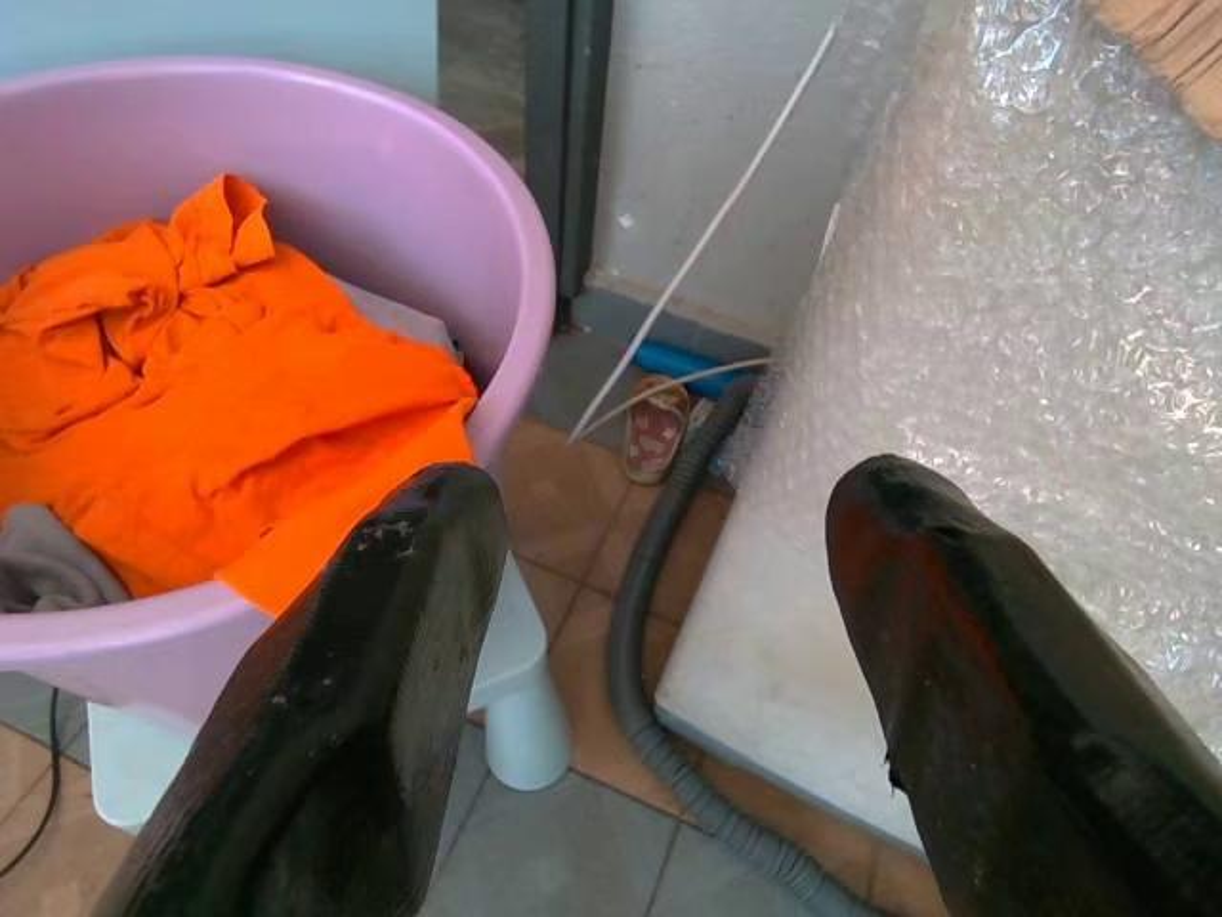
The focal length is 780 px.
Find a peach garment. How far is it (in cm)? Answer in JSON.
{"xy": [205, 409], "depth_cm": 33.6}
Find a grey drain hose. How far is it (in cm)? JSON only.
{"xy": [749, 839], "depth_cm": 75.6}
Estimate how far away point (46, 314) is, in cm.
36.1
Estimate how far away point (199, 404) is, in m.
0.34
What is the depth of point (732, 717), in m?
0.70
